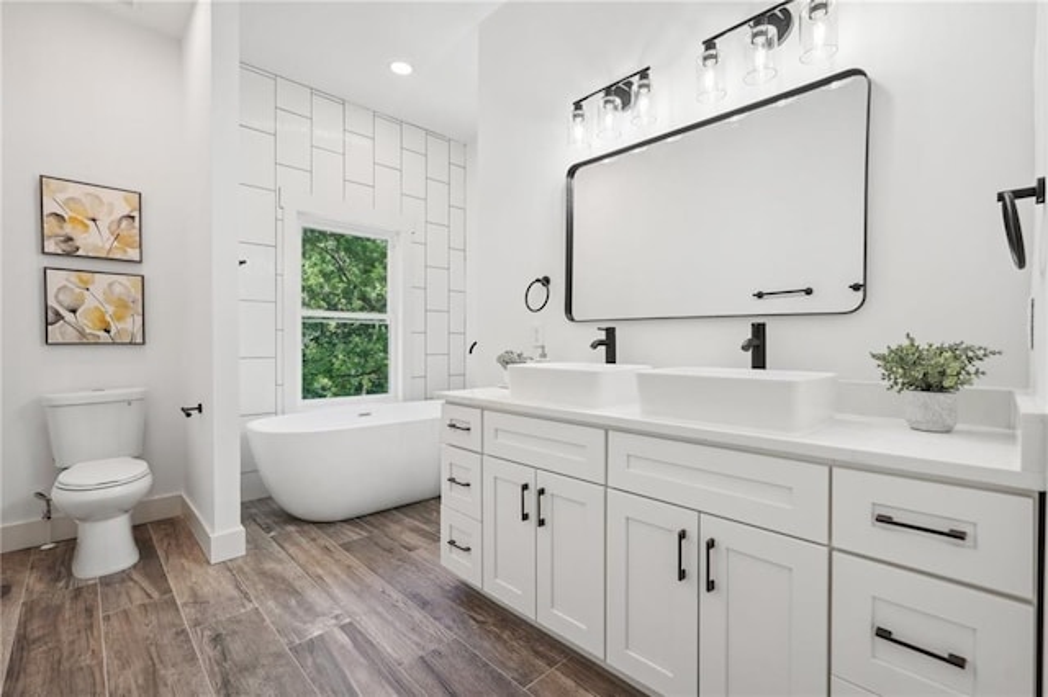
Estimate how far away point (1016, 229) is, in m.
1.030
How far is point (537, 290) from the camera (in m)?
2.467
